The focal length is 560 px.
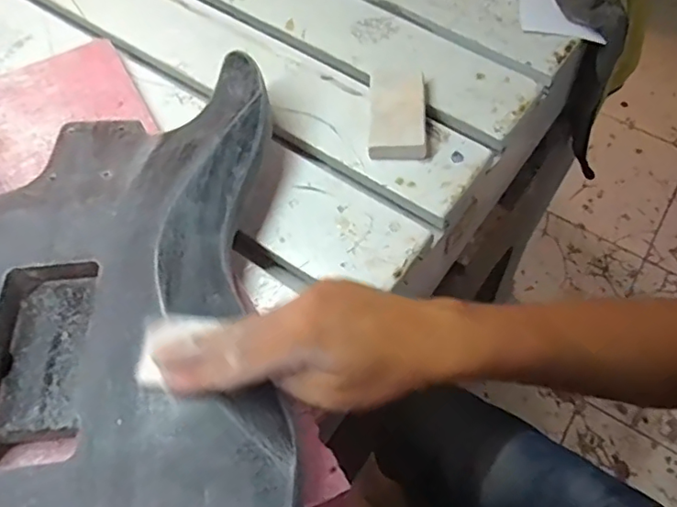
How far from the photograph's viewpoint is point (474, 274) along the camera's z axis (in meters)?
0.72

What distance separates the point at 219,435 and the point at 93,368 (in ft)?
0.30

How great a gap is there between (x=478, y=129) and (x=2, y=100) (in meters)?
0.43

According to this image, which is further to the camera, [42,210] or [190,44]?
[190,44]

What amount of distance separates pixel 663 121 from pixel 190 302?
151.7cm

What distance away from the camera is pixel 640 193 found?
1.36 m

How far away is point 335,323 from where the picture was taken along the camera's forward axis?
328 mm

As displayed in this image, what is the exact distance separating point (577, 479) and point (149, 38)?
643 millimetres

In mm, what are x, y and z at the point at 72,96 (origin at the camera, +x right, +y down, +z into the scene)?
(-235, -142, 544)

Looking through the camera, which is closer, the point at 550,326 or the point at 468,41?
the point at 550,326

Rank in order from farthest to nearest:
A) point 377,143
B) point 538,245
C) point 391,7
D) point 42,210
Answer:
point 538,245 → point 391,7 → point 377,143 → point 42,210

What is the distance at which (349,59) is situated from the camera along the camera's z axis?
56.4 centimetres

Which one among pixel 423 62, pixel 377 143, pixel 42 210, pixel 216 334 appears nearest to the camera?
pixel 216 334

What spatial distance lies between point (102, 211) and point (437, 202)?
25.1 centimetres

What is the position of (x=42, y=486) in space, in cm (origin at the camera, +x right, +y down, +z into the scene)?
(-15.7, 12.6, 33.7)

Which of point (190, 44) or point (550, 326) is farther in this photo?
point (190, 44)

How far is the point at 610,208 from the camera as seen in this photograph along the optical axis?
1.34 meters

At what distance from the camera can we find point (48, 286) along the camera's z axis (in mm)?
425

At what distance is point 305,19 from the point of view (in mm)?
591

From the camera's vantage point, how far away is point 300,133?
52.0 centimetres

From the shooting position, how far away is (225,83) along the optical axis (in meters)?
0.48

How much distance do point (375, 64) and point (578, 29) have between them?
22.1cm

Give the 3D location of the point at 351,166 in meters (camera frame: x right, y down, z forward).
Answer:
(0.013, -0.077, 0.498)
